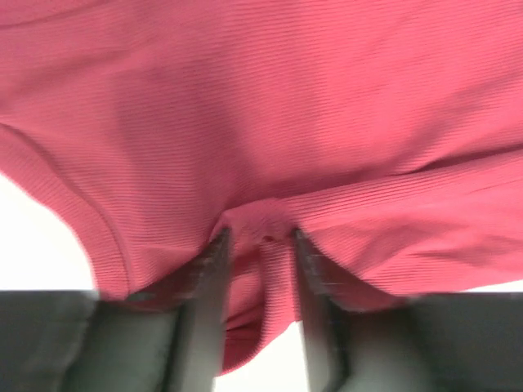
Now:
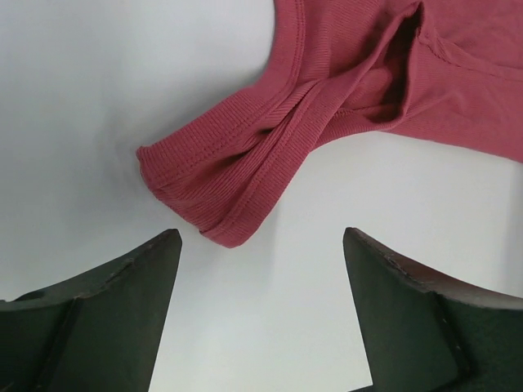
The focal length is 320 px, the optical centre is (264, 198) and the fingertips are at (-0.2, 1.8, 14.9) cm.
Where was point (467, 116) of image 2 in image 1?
[465, 254]
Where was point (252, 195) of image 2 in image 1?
out of view
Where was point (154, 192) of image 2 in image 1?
out of view
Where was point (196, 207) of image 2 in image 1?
out of view
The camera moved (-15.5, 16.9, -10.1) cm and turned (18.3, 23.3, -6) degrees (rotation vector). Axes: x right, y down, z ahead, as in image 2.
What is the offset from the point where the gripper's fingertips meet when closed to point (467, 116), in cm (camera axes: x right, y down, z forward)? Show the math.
In image 1: (465, 254)
Lens distortion: small
With the camera's turn undone = (465, 254) rotated by (-18.3, -23.3, 6) degrees = (314, 367)
Disparity in y = 367 - 116 = 251 px
Pixels from centre = 367 - 198 = 169 px
Depth = (focal length × move down - pixels from centre × move ahead) / disparity = (320 × 16.9 - 169 × (-10.1)) / 251 = (5408 - (-1706.9)) / 251 = 7114.9 / 251 = 28.3 cm
Right of the camera ≈ 18.1 cm
Down from the camera ≈ -7.4 cm
From the fingertips = (right, down, depth) - fingertips = (18.1, -7.4, 28.3) - (-0.2, 1.8, 14.9) = (18.3, -9.2, 13.4) cm
Between the fingers? no
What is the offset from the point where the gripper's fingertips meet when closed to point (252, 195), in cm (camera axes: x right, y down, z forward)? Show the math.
In image 1: out of view, so can't triangulate
Depth ≈ 17.0 cm
Right of the camera = (x - centre x) × depth / focal length = (252 - 264) × 17.0 / 320 = -0.6 cm
Down from the camera = (y - centre y) × depth / focal length = (195 - 198) × 17.0 / 320 = -0.2 cm
From the fingertips = (right, down, depth) - fingertips = (-0.6, -0.2, 17.0) - (-0.2, 1.8, 14.9) = (-0.4, -2.0, 2.1) cm
Between the fingers? no
